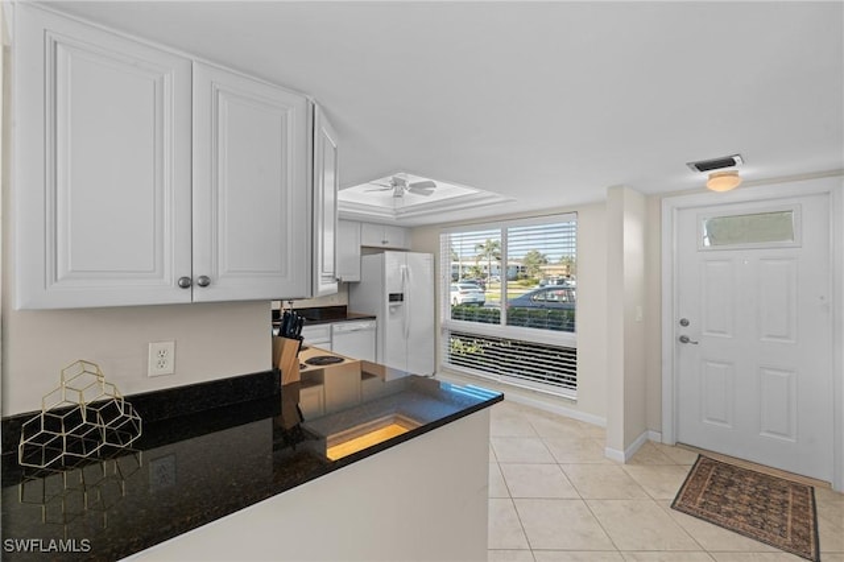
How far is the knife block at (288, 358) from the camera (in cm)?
183.0
